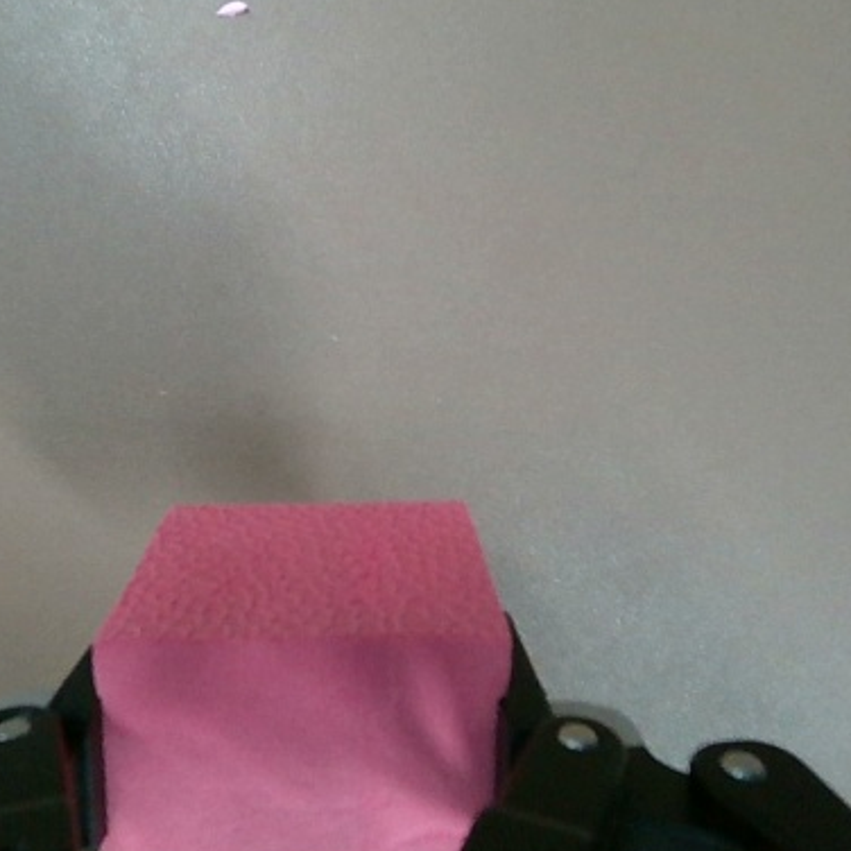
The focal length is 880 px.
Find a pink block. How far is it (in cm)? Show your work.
Pixel: (304, 659)
Edges: (98, 691), (503, 691)
Size in pixels = 503 - 98 = 405 px
True size ≈ 5.8 cm
Depth = focal length · true size / size in pixels = 880 · 5.8 / 405 = 12.6 cm
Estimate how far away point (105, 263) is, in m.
0.26
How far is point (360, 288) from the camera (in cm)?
26.1
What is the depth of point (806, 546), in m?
0.28
